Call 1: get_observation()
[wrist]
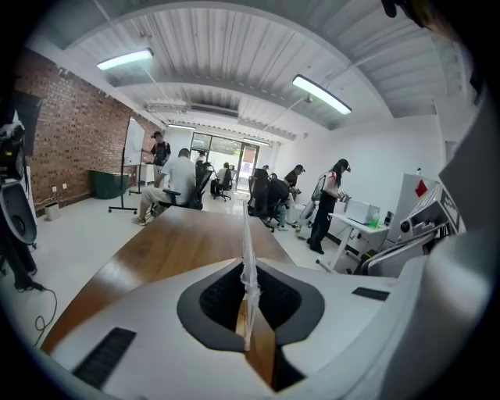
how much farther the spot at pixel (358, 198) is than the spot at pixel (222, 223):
4.9 ft
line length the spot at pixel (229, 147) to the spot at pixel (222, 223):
17.5 ft
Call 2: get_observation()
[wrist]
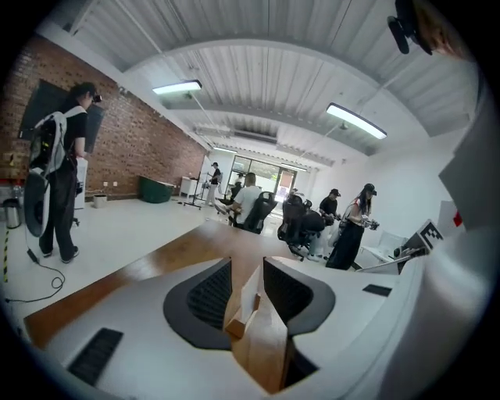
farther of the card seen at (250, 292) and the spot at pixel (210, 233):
the spot at pixel (210, 233)
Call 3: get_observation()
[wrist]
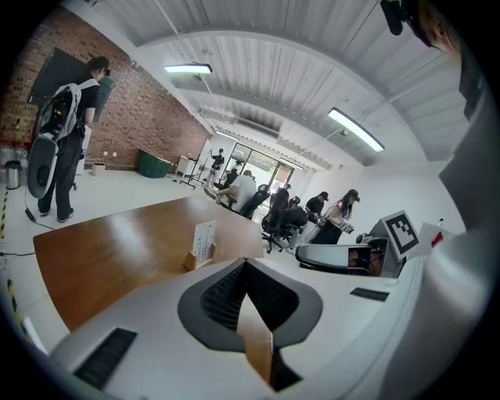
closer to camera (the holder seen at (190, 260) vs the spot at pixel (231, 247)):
the holder seen at (190, 260)
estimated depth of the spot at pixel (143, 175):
8.6 ft
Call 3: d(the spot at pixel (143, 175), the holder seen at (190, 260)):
12.2 ft
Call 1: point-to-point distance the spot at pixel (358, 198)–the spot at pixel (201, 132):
20.8 ft
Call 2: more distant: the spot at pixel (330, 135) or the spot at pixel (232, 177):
the spot at pixel (232, 177)
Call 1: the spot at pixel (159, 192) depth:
4.6 ft
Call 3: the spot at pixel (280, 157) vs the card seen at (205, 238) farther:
the spot at pixel (280, 157)
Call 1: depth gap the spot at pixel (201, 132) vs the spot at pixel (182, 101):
6.7 ft
